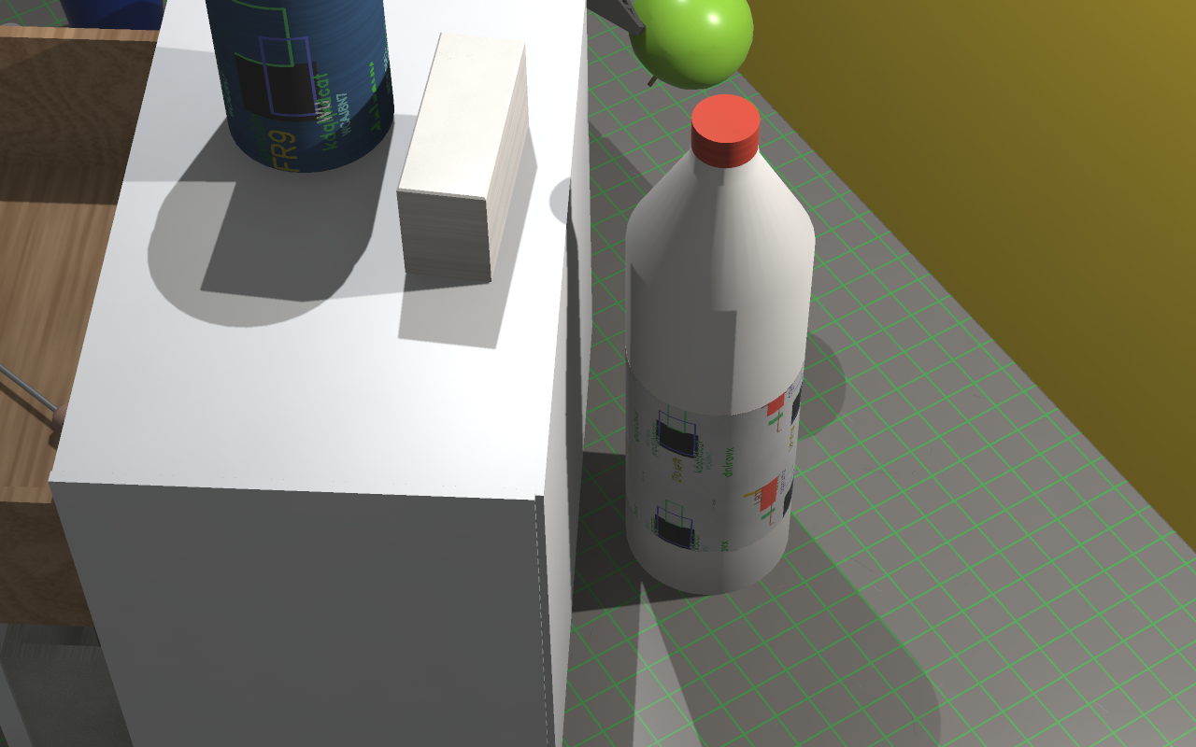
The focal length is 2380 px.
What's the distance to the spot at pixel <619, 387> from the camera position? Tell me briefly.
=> 134.6 cm, roughly.
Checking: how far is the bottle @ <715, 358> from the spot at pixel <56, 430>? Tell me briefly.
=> Looks like 32.5 cm.
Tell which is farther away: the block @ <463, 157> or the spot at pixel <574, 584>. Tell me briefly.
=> The spot at pixel <574, 584> is more distant.
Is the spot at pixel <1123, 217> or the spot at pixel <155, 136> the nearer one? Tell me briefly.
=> That would be the spot at pixel <155, 136>.
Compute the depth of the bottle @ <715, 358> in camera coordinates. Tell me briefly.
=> I'd say 110.3 cm.
